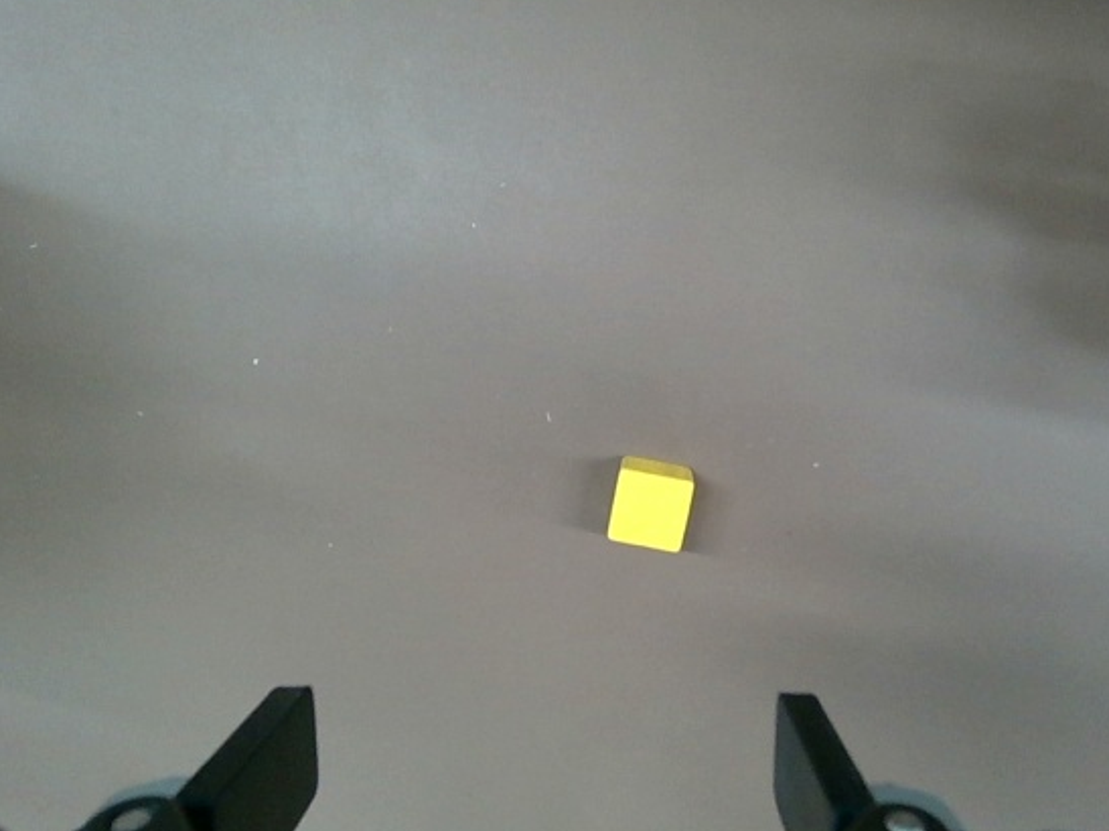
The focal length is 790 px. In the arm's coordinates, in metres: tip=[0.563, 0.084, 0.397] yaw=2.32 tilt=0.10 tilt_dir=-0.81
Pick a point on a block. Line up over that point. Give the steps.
Block: at (655, 489)
Spot straight below the gripper: (640, 444)
Gap right in the picture ~ 0.011 m
Gap up in the picture ~ -0.023 m
Picture right, in the arm's axes = (cos(yaw), sin(yaw)) = (cos(2.32), sin(2.32)) = (-0.681, 0.732)
Picture up, in the arm's axes = (-sin(yaw), cos(yaw)) = (-0.732, -0.681)
Move = gap right * picture right + gap up * picture up = 0.011 * (-0.681, 0.732) + (-0.023) * (-0.732, -0.681) = (0.009, 0.024) m
Goal = tip + move = (0.563, 0.084) + (0.009, 0.024) = (0.572, 0.108) m
Distance to move = sqrt(0.009**2 + 0.024**2) = 0.026 m
Lined up to begin with (within 0.02 m)? 0.026 >= 0.02, so no
